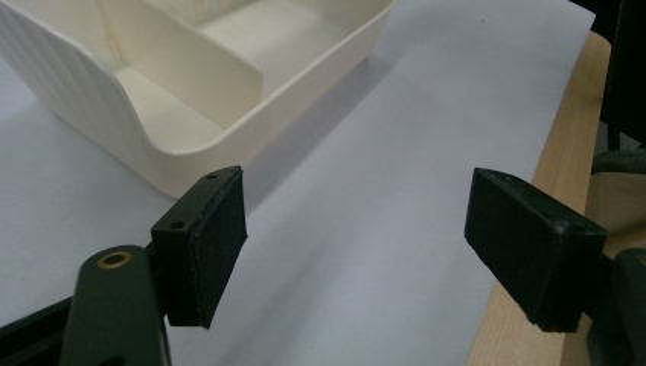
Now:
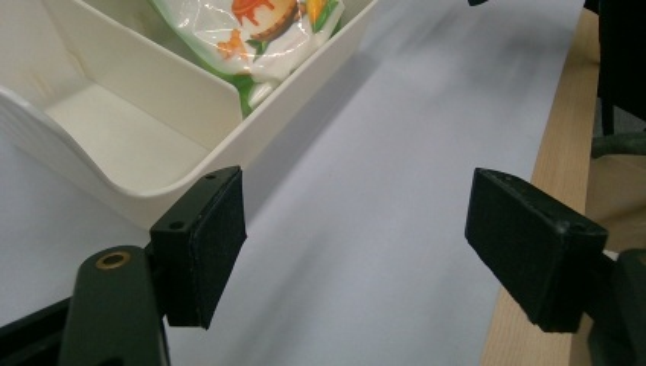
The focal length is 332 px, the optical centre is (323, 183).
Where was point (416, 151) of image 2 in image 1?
[422, 148]
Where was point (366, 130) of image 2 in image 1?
[375, 126]
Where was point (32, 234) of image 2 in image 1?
[64, 192]
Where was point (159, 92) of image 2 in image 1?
[188, 74]
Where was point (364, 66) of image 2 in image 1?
[377, 69]
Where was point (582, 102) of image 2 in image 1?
[586, 118]
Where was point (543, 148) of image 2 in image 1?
[545, 157]
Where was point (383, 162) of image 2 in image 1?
[390, 155]
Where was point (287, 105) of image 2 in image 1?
[304, 94]
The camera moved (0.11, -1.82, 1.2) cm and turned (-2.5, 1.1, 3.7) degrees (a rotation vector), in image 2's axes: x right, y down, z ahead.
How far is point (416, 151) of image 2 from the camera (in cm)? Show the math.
In image 1: (422, 148)
Lens distortion: small
Corrected for the turn = (422, 148) rotated by (2.5, -1.1, -3.7) degrees = (413, 127)
Disparity in y = 127 − 151 = -24 px
Pixels from centre = 127 − 183 = -56 px
Depth = (focal length × move down − pixels from centre × move ahead) ÷ disparity = (332 × (-1.82) − (-56) × 1.2) ÷ (-24) = (-604.24 − (-67.2)) ÷ (-24) = -537.04 ÷ (-24) = 22.4 cm
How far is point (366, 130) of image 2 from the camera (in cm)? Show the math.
In image 1: (375, 126)
Lens distortion: small
Corrected for the turn = (375, 126) rotated by (2.5, -1.1, -3.7) degrees = (365, 108)
Disparity in y = 108 − 130 = -22 px
Pixels from centre = 108 − 183 = -75 px
Depth = (focal length × move down − pixels from centre × move ahead) ÷ disparity = (332 × (-1.82) − (-75) × 1.2) ÷ (-22) = (-604.24 − (-90)) ÷ (-22) = -514.24 ÷ (-22) = 23.4 cm
